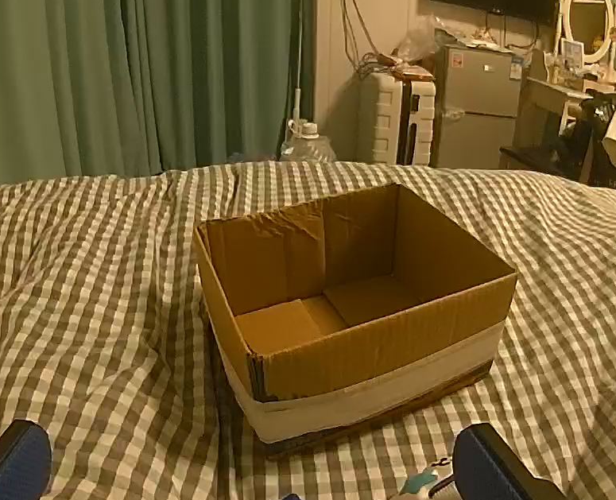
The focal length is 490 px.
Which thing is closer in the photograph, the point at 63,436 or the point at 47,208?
the point at 63,436

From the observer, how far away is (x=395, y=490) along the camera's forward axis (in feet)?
0.954

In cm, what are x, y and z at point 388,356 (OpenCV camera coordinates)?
(5.2, 6.7, 30.4)

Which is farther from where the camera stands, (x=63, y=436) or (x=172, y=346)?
(x=172, y=346)

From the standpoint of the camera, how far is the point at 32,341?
32.5cm

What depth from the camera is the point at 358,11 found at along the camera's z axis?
7.137ft

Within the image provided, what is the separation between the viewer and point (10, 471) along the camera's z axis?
75 millimetres

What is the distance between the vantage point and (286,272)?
0.471m

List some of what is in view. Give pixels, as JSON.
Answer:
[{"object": "small fridge", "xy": [477, 101]}]

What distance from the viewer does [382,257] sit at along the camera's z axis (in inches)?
19.17

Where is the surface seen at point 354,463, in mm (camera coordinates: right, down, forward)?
(35, 146, 314)

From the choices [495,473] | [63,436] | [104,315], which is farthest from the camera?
[104,315]

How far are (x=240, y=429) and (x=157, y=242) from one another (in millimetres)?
244

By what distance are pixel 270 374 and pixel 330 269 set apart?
21.5 centimetres

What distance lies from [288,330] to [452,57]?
1.996 m

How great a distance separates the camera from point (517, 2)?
7.298 feet

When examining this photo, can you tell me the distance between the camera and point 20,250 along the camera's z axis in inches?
18.09

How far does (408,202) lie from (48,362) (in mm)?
335
